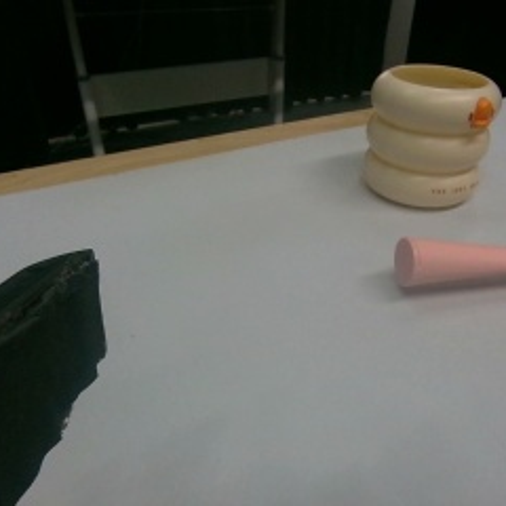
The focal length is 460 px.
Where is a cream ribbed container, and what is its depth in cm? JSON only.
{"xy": [435, 100], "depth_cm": 33.9}
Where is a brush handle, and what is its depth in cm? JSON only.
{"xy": [431, 262], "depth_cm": 27.8}
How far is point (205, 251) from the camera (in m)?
0.331
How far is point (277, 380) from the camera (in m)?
0.238
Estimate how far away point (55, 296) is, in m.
0.073
